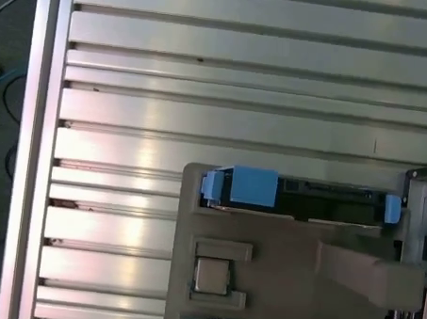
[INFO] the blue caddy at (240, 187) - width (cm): 2.5
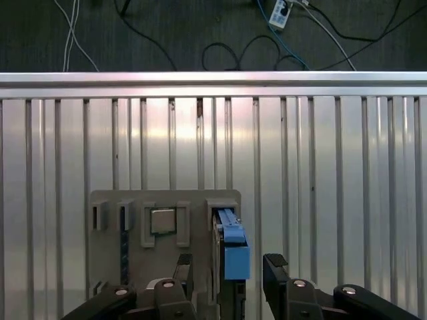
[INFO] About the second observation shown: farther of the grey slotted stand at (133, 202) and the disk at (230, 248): grey slotted stand
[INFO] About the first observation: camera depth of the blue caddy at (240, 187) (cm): 21.6
